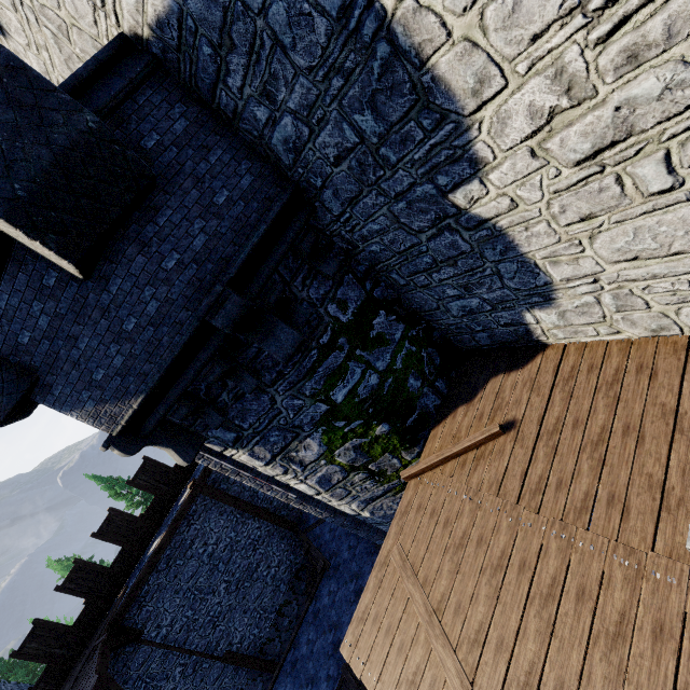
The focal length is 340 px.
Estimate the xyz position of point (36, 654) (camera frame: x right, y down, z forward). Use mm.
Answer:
(-10597, 10634, 11836)

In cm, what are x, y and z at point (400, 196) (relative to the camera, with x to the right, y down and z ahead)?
(69, -185, 431)

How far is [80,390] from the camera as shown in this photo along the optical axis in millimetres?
5098

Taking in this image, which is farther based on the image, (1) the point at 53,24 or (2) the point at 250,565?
(2) the point at 250,565

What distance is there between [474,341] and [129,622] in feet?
50.5

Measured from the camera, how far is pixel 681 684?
2.76 meters

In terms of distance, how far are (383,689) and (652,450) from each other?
177 inches

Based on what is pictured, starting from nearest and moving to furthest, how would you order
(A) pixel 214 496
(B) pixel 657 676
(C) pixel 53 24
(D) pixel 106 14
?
(B) pixel 657 676, (D) pixel 106 14, (C) pixel 53 24, (A) pixel 214 496

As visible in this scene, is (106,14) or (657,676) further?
(106,14)

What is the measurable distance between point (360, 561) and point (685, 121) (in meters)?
12.7

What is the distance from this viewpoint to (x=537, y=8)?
2314 mm

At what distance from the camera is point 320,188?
4.86 metres

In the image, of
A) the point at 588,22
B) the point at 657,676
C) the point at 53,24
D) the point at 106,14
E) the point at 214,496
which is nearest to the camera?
the point at 588,22

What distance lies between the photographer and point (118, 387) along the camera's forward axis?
508 centimetres

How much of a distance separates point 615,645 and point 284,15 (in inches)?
254

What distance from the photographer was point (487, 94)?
9.48 feet

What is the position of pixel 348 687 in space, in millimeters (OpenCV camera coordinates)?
(102, 9209, 9281)

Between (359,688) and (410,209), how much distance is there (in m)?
11.6

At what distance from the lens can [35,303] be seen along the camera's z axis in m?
4.31

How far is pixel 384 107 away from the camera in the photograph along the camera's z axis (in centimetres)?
341

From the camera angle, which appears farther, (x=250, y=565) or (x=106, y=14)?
(x=250, y=565)

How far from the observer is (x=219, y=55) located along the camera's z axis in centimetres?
377

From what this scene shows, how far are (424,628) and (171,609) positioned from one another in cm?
1292
